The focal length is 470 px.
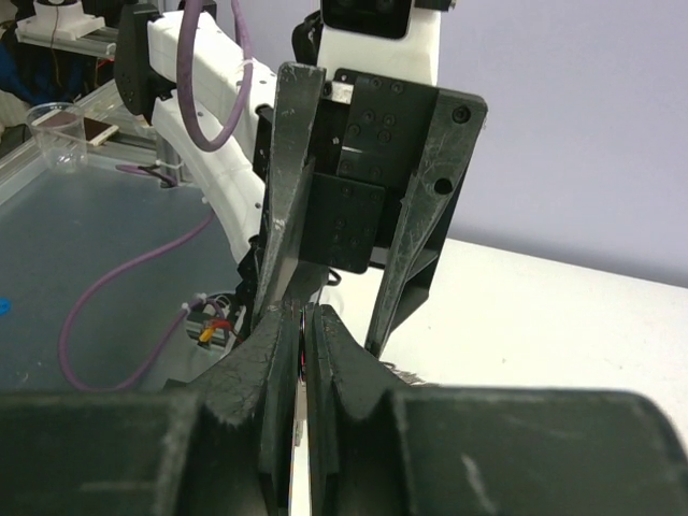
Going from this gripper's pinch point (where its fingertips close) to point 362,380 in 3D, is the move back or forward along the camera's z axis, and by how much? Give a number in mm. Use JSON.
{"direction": "back", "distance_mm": 63}

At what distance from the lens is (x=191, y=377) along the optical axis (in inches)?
19.90

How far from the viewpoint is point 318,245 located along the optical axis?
0.246 metres

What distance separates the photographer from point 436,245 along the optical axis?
0.766ft

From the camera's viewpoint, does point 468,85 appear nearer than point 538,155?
Yes

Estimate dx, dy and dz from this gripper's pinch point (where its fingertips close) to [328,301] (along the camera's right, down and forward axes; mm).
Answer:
(-8, 40, 475)

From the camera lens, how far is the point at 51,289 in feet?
1.852

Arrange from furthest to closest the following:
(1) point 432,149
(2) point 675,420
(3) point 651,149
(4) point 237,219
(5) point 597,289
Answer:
(5) point 597,289
(3) point 651,149
(2) point 675,420
(4) point 237,219
(1) point 432,149

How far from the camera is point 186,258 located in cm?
64.1

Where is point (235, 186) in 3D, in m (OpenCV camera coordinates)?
(-0.111, -0.073, 0.471)

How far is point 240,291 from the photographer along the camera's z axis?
1.643ft

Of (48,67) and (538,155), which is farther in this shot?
(48,67)

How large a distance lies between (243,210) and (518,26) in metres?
0.401

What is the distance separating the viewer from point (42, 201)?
687 millimetres

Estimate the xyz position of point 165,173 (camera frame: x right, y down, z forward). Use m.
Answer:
(-0.300, -0.141, 0.760)

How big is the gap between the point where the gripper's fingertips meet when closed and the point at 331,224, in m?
0.098

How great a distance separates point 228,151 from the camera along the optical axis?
478 millimetres

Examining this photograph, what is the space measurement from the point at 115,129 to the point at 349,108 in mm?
793

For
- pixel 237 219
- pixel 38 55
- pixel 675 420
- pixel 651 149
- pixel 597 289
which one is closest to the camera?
pixel 237 219

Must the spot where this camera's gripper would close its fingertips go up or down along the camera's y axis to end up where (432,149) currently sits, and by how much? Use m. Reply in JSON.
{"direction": "up", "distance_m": 0.065}

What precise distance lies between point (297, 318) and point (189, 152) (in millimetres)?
395

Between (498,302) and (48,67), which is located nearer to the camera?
(498,302)

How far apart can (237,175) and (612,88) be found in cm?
48.1

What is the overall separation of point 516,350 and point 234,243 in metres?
0.380

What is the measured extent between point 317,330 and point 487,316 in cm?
57.3

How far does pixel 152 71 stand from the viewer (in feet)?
1.489

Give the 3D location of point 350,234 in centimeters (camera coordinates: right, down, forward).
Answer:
(0.3, -1.2, 24.1)
